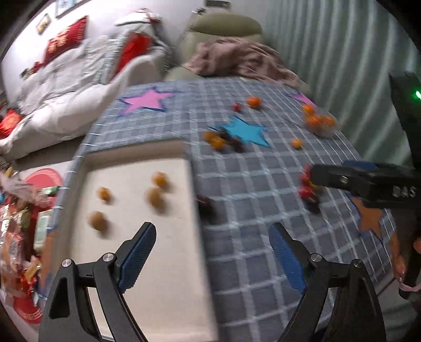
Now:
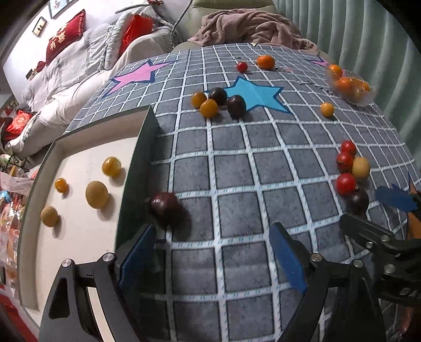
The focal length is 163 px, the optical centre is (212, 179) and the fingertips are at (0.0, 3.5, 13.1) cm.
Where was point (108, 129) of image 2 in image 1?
[146, 150]
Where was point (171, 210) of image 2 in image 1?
[207, 207]
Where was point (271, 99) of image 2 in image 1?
[258, 137]
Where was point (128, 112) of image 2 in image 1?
[167, 141]
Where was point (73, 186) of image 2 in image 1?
[117, 194]
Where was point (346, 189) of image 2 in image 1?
[306, 195]
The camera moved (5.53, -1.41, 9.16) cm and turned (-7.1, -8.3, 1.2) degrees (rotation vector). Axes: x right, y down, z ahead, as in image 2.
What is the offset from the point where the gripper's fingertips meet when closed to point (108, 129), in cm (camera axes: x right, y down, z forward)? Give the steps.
Same point in image 1: (146, 150)
Lens distortion: too large to triangulate
Depth by eye ≈ 17.9 cm
Right of the camera ≈ -14.0 cm
Down from the camera ≈ -6.9 cm
Offset = (right, down, depth) − fingertips = (-14.0, -6.9, 17.9) − (0.0, 3.5, 13.1) = (-14.0, -10.4, 4.8) cm
Between the fingers? no
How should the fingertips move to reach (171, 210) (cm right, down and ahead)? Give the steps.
Same point in image 1: (207, 207)
Lens distortion: small
With the camera's turn undone = (207, 207) rotated by (7.1, 8.3, -1.2) degrees = (231, 186)
Disparity in x = 231 − 171 = 60 px
Pixels from centre = 231 − 212 = 19 px
Depth = (focal length × move right − pixels from centre × move ahead) ÷ disparity = (163 × 5.53 − 19 × 9.16) ÷ 60 = (901.39 − 174.04) ÷ 60 = 727.35 ÷ 60 = 12.1 cm
Right of the camera ≈ -3.2 cm
Down from the camera ≈ 2.3 cm
Offset = (right, down, depth) − fingertips = (-3.2, 2.3, 12.1) − (0.0, 3.5, 13.1) = (-3.2, -1.2, -1.0) cm
Between the fingers? maybe
